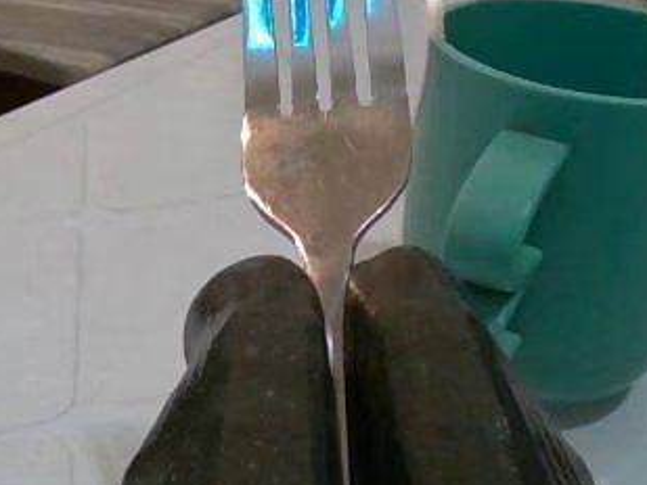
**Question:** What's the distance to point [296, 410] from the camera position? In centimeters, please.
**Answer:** 6.5 centimeters

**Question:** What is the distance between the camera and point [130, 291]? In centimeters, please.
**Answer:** 26.7 centimeters

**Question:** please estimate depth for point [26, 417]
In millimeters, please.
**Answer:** 215 millimeters

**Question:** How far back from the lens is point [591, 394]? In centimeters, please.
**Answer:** 21.4 centimeters

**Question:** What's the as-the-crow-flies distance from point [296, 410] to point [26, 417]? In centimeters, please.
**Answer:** 17.0 centimeters

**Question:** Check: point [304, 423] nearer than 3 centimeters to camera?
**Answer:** nope

